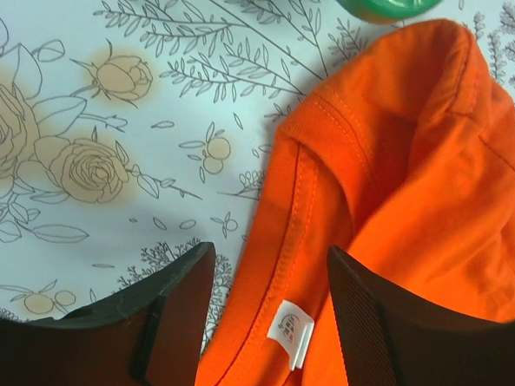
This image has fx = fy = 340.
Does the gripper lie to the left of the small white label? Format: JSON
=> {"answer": true}
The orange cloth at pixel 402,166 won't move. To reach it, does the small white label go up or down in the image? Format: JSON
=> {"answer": "up"}
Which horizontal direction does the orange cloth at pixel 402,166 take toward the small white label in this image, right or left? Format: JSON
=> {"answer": "left"}
